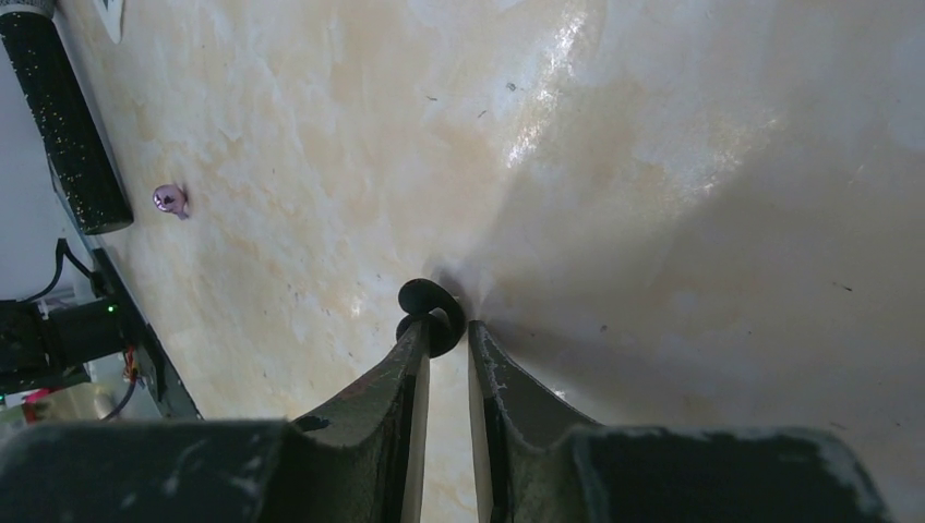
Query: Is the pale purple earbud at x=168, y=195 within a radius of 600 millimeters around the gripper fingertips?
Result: Yes.
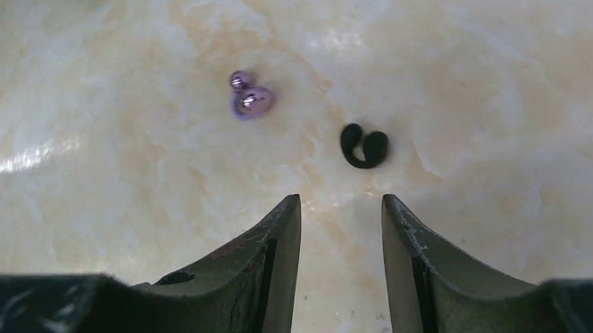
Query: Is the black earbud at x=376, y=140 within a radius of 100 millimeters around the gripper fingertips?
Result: Yes.
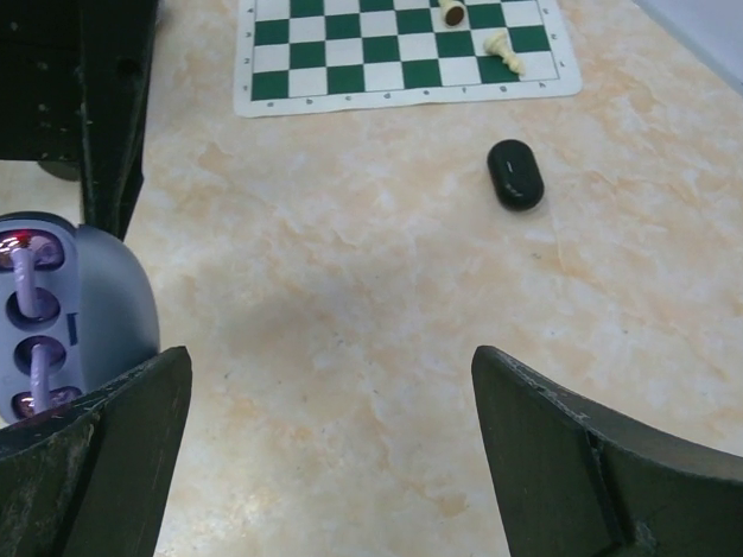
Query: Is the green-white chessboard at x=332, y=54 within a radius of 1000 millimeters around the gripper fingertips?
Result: Yes.
